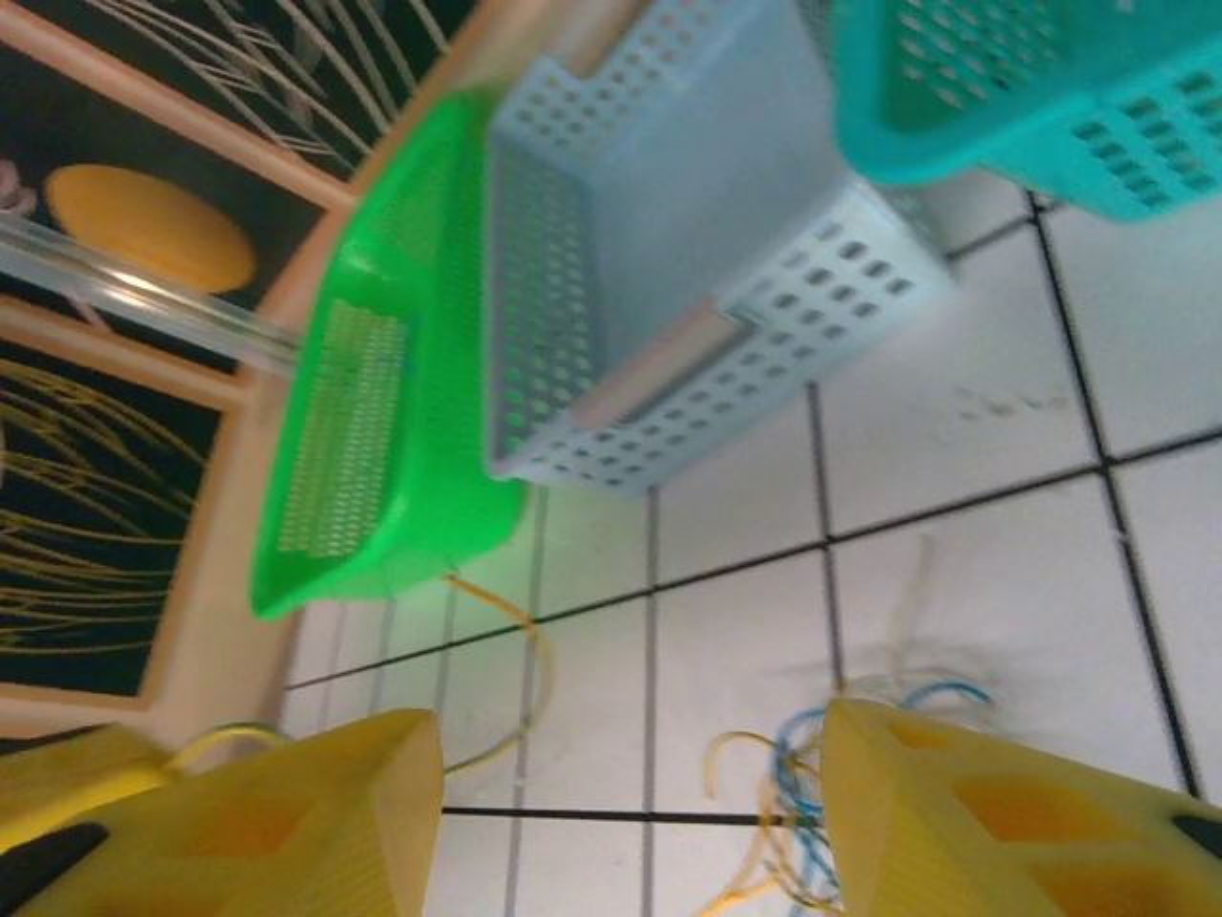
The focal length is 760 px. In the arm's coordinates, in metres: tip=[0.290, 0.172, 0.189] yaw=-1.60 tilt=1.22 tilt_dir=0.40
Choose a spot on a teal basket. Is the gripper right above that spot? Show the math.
Teal basket: pixel (1089, 100)
Spot straight below the gripper: (1159, 838)
Offset right in the picture ≈ 0.069 m, after correcting for the viewing angle (in raw pixels, the point is left of the landing spot)
Offset up in the picture ≈ 0.125 m
Picture right, in the arm's axes = (cos(yaw), sin(yaw)) = (cos(-1.60), sin(-1.60)) = (-0.029, -1.000)
Picture up, in the arm's axes = (-sin(yaw), cos(yaw)) = (1.000, -0.029)
Move = offset right × picture right + offset up × picture up = 0.069 × (-0.029, -1.000) + 0.125 × (1.000, -0.029) = (0.123, -0.073) m
Target = tip + move = (0.290, 0.172) + (0.123, -0.073) = (0.413, 0.099) m
Length of the move = √(0.123² + (-0.073)²) = 0.143 m
Lined up (within 0.02 m)? 0.143 ≥ 0.02, so no
